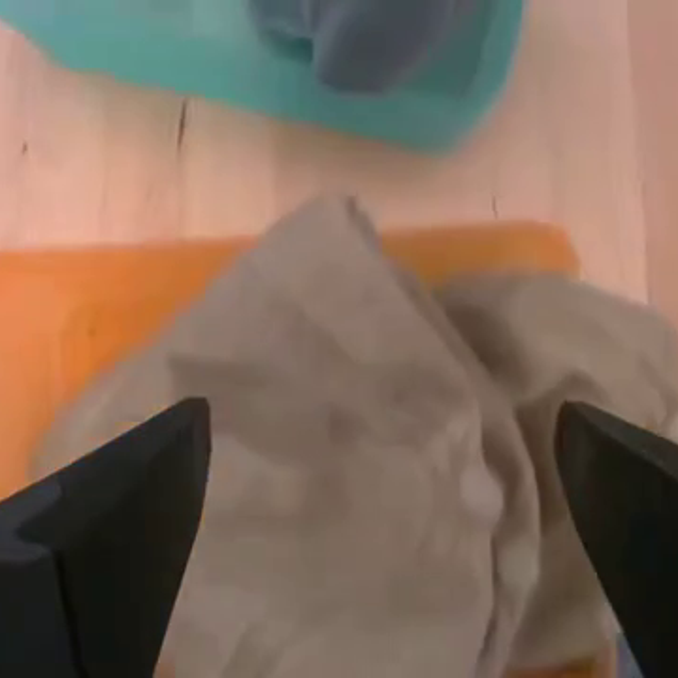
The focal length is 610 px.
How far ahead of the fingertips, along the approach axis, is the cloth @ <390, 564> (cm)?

about 3.7 cm

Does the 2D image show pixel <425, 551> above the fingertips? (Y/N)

N

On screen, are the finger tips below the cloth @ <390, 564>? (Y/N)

N

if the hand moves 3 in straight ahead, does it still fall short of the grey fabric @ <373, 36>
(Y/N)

Y

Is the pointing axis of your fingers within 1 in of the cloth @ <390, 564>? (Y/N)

N

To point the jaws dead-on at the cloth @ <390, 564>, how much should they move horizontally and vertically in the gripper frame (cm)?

right 0.8 cm, down 6.0 cm

